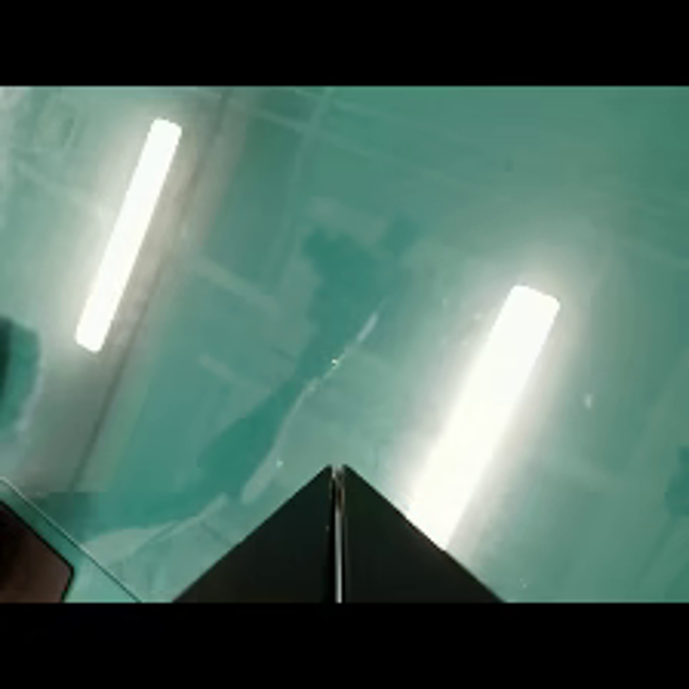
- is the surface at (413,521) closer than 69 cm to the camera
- Yes.
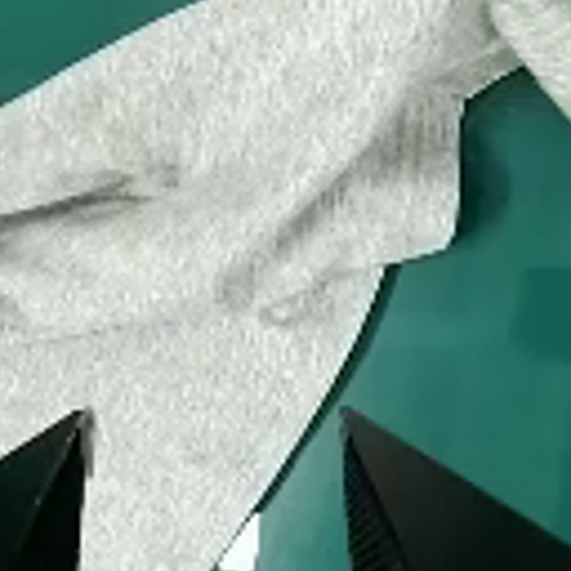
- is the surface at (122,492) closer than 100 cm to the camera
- Yes.
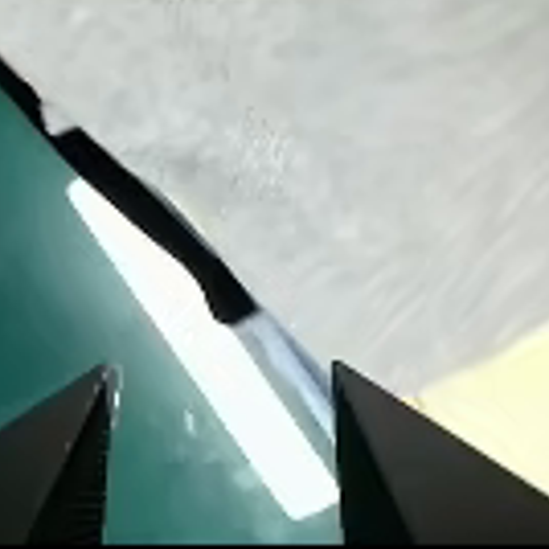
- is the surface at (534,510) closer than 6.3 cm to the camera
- No.
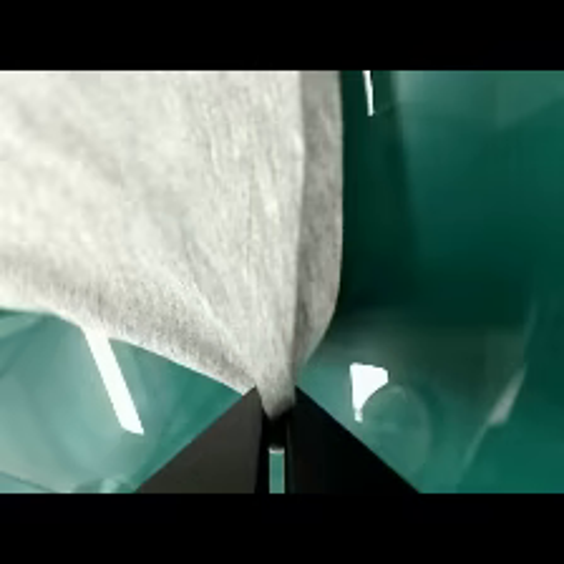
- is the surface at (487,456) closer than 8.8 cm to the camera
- No.
